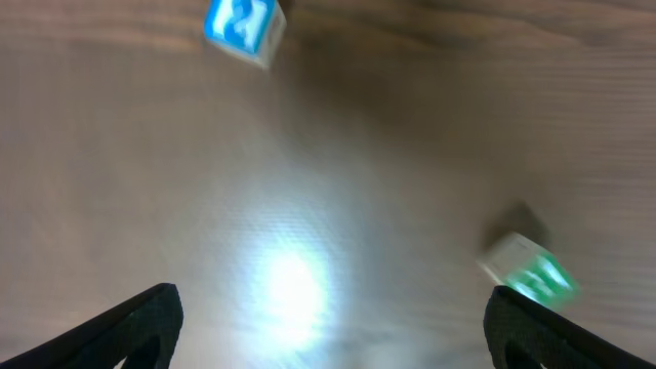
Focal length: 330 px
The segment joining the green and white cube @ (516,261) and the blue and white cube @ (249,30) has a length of 18.9 centimeters.
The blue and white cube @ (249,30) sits 16.2 centimeters from the camera.
